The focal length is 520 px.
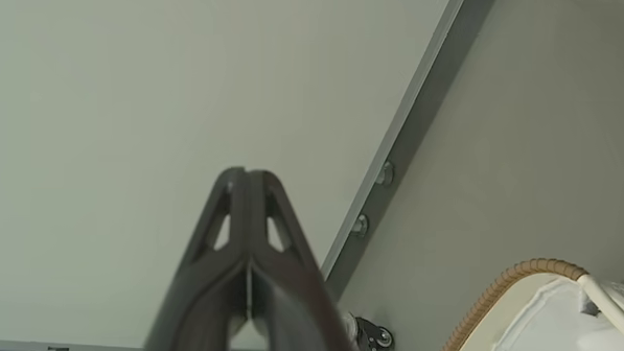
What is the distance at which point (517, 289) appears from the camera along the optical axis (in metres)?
0.465

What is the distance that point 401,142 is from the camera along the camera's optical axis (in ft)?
2.882

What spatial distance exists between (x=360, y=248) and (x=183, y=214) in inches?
13.47

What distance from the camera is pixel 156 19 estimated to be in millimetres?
585

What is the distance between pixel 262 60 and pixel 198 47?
0.284 feet

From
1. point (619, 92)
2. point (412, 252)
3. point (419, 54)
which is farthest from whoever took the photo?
point (412, 252)

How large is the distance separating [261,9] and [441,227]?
0.396 m

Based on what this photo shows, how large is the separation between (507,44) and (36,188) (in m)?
0.657

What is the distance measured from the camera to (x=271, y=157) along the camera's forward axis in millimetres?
747

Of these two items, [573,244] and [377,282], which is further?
[377,282]

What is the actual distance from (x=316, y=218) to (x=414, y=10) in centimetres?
34.8

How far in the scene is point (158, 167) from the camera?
2.297ft

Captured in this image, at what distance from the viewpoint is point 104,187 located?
69.3 centimetres

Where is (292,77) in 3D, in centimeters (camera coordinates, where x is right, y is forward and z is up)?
(-2.6, 68.4, 13.0)

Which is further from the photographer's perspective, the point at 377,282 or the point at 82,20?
the point at 377,282

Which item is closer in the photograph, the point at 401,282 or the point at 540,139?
the point at 540,139

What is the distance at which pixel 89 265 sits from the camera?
763mm

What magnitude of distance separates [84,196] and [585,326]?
597 mm

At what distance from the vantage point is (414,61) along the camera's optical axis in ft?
2.372

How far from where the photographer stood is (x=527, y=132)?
0.654 metres

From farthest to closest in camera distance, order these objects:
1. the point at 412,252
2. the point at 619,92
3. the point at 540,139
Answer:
the point at 412,252 → the point at 540,139 → the point at 619,92

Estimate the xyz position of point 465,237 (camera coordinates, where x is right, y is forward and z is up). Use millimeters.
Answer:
(199, 721, -81)

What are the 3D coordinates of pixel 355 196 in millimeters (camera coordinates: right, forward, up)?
(67, 835, -34)
